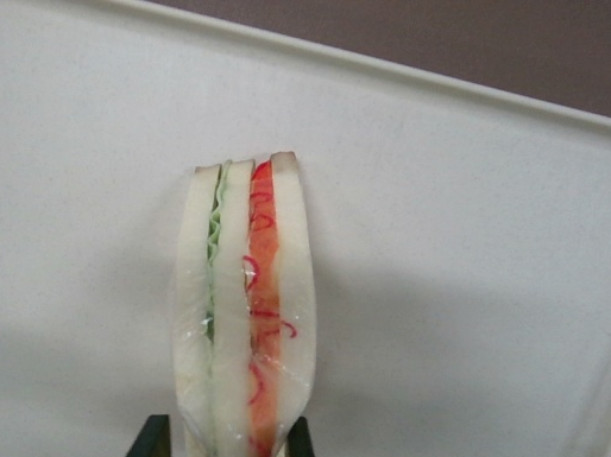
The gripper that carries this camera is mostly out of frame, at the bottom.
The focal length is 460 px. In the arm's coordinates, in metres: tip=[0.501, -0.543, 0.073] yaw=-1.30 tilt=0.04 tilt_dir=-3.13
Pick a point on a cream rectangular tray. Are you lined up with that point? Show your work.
Cream rectangular tray: at (473, 237)
Where the gripper would land: (229, 438)
Error right in the image ≈ 0.111 m
Error up in the image ≈ 0.064 m
Image right, in the arm's axes = (cos(yaw), sin(yaw)) = (cos(-1.30), sin(-1.30)) = (0.267, -0.964)
Image up, in the arm's axes = (-sin(yaw), cos(yaw)) = (0.964, 0.267)
Move = error right · image right + error up · image up = 0.111 · (0.267, -0.964) + 0.064 · (0.964, 0.267) = (0.091, -0.090) m
New position = tip + move = (0.501, -0.543) + (0.091, -0.090) = (0.592, -0.633) m
Distance to move = √(0.091² + (-0.090)²) = 0.128 m
Lined up (within 0.02 m)? 0.128 ≥ 0.02, so no
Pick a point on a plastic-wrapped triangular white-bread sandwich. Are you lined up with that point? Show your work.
Plastic-wrapped triangular white-bread sandwich: at (243, 321)
Where the gripper would land: (229, 438)
Error right in the image ≈ 0.006 m
Error up in the image ≈ 0.045 m
Image right, in the arm's axes = (cos(yaw), sin(yaw)) = (cos(-1.30), sin(-1.30)) = (0.267, -0.964)
Image up, in the arm's axes = (-sin(yaw), cos(yaw)) = (0.964, 0.267)
Move = error right · image right + error up · image up = 0.006 · (0.267, -0.964) + 0.045 · (0.964, 0.267) = (0.045, 0.006) m
New position = tip + move = (0.501, -0.543) + (0.045, 0.006) = (0.546, -0.537) m
Distance to move = √(0.045² + 0.006²) = 0.045 m
Lined up (within 0.02 m)? 0.045 ≥ 0.02, so no
